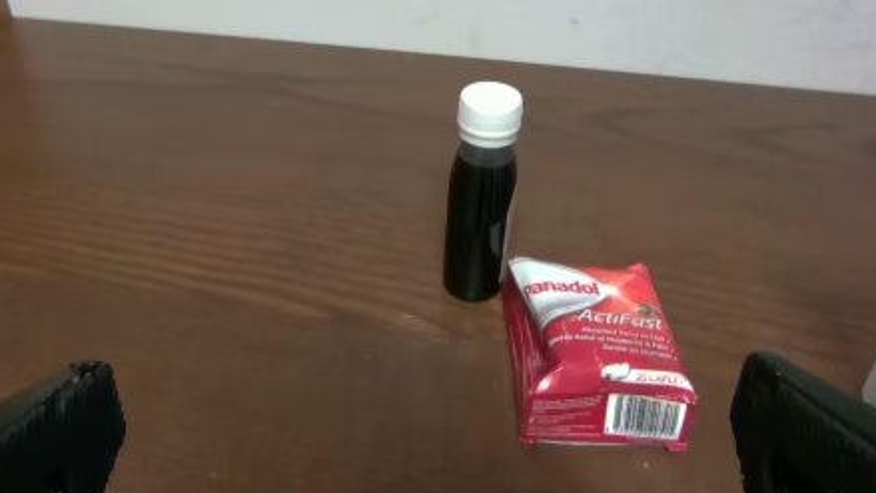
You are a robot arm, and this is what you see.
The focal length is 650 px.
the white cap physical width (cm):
2.9
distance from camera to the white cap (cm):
29.6
